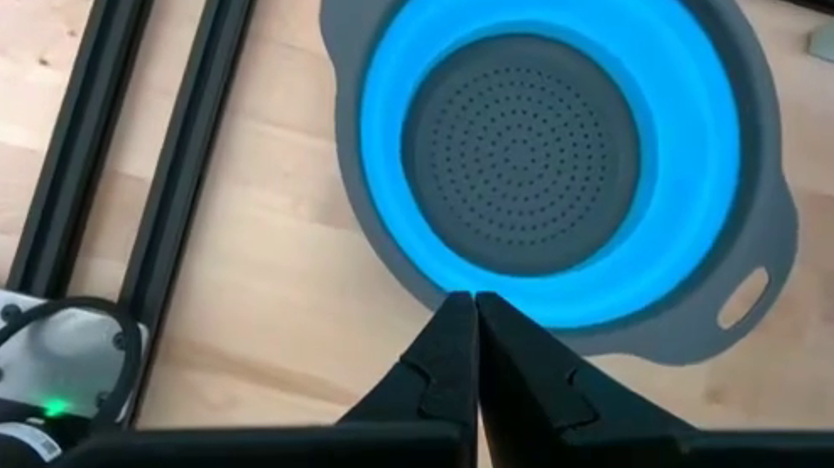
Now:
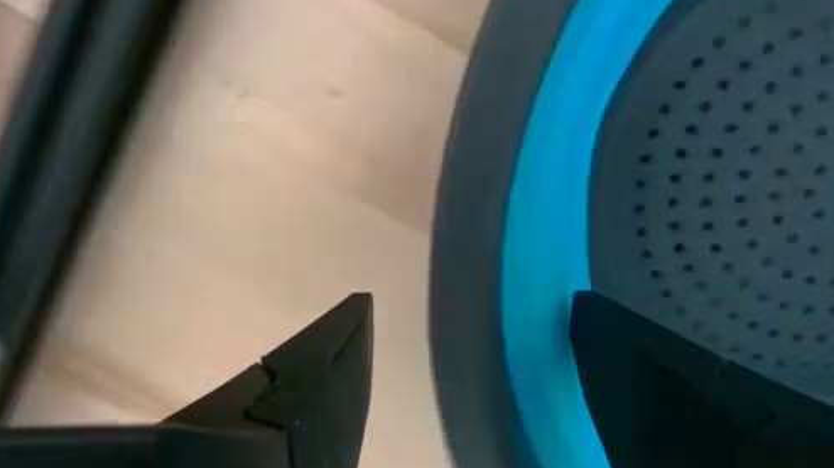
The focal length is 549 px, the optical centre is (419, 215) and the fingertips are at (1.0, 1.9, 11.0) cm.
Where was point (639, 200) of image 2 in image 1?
[435, 172]
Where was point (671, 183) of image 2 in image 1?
[446, 162]
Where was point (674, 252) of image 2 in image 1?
[456, 193]
